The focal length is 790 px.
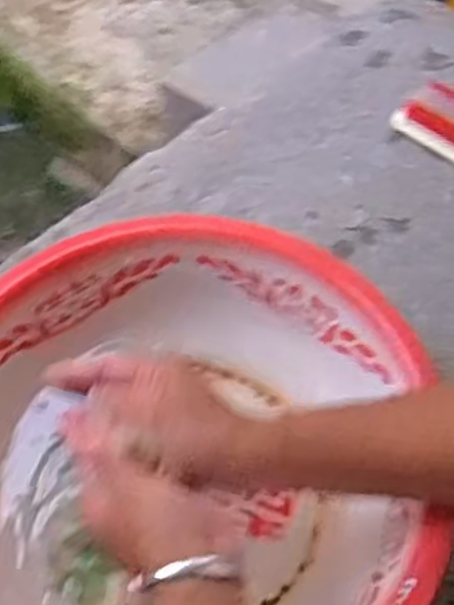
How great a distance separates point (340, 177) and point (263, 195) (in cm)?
8.2

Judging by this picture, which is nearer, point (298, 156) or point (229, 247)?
point (229, 247)

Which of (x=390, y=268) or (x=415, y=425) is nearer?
(x=415, y=425)

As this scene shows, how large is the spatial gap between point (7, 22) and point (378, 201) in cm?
146.6

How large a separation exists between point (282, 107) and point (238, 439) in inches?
19.25

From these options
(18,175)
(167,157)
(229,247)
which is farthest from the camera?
(18,175)

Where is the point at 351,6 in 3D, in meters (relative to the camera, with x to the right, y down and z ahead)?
(0.337, -0.806, 2.082)

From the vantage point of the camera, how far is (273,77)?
87.1 cm

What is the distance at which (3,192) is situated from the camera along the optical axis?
1.945m

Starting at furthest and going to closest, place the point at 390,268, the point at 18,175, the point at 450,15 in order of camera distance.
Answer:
1. the point at 18,175
2. the point at 450,15
3. the point at 390,268

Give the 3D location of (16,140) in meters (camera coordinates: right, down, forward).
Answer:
(-0.525, -0.409, 1.937)

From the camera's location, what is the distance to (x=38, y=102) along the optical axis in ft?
6.255

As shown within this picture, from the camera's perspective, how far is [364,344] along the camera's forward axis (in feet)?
1.884

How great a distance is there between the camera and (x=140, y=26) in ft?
6.271

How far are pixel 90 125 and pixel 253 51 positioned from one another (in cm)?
97.5

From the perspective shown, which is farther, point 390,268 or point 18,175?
point 18,175

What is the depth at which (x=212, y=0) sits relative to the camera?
196.8 cm

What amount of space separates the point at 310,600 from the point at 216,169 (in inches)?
16.52

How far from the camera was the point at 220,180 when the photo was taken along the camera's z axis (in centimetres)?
79.0

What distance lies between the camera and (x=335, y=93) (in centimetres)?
85.8

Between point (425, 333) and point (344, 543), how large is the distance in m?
0.208

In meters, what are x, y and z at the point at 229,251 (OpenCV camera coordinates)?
(0.002, -0.040, 0.608)

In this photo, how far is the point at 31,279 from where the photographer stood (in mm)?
574
